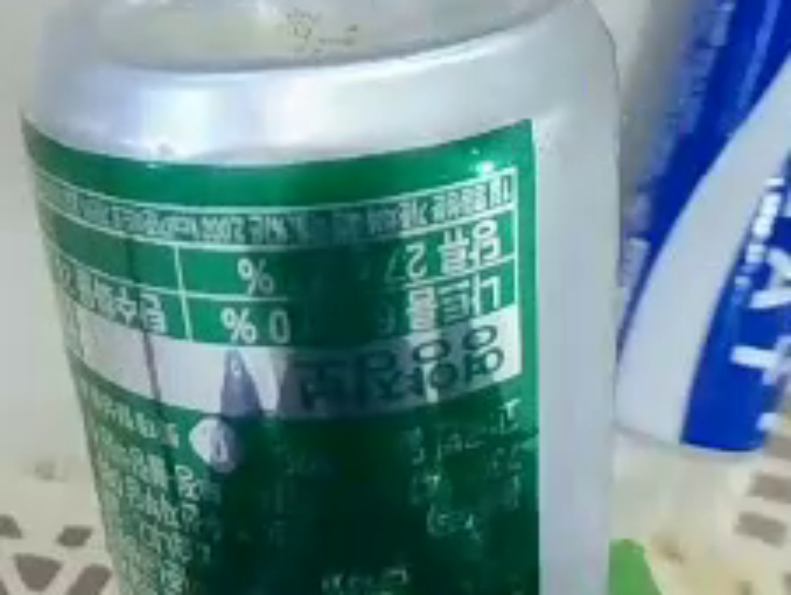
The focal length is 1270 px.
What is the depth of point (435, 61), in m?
0.087
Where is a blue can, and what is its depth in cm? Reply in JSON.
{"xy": [775, 215], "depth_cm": 27.4}
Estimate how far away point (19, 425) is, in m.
0.314
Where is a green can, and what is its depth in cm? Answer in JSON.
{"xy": [334, 544], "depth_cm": 9.6}
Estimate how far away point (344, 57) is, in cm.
8.7
